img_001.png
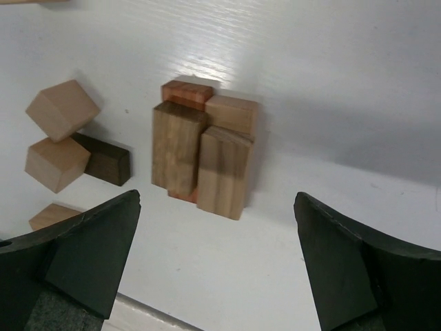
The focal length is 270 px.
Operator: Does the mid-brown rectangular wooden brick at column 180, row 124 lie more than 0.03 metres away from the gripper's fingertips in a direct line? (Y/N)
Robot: Y
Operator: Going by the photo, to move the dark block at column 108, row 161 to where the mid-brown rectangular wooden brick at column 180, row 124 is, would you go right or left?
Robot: right
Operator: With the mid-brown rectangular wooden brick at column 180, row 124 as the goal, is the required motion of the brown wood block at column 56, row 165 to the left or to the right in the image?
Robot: right
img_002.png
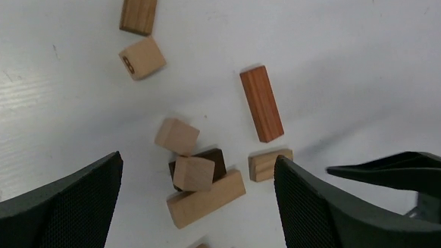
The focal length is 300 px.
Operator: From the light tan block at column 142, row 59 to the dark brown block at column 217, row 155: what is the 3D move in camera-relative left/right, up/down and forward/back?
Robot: 0.069 metres to the right; 0.095 metres down; 0.056 metres forward
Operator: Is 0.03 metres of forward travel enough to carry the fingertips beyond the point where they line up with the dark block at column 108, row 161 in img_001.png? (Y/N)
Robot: N
